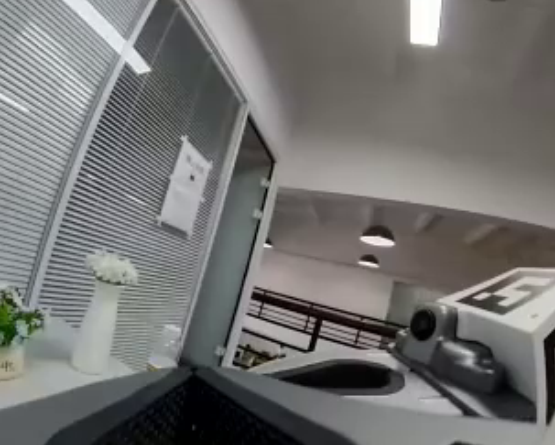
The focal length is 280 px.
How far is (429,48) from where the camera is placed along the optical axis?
2.594 meters

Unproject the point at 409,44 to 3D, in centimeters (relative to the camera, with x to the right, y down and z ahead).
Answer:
(145.1, -179.2, 261.1)

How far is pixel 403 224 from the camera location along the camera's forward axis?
4.776 m

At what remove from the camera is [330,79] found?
336.9 centimetres

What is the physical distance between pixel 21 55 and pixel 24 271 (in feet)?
2.474

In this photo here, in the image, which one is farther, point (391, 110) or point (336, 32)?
point (391, 110)

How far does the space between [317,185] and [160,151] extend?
1.972 m

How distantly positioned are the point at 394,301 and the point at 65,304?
5.193m

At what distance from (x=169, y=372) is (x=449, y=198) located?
3052mm

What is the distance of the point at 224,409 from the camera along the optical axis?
8.5 cm

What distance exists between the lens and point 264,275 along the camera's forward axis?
17.795 feet

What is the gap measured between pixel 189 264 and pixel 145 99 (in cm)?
103.2

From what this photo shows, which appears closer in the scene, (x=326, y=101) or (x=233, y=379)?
(x=233, y=379)

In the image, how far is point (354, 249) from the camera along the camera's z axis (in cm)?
494.5

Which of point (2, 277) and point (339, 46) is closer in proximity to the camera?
point (2, 277)

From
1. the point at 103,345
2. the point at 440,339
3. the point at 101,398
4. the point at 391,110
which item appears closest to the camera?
the point at 101,398

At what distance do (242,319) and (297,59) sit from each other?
3.035 metres

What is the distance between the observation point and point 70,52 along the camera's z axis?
0.727 meters

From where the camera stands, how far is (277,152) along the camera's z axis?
117.13 inches

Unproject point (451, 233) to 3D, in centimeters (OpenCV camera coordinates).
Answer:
(308.8, 18.0, 479.8)

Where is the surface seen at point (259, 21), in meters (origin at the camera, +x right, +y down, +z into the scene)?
(-0.069, -1.779, 2.164)

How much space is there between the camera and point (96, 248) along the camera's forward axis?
0.974 metres

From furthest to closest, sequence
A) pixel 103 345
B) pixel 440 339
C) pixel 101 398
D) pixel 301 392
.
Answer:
pixel 103 345 → pixel 440 339 → pixel 301 392 → pixel 101 398
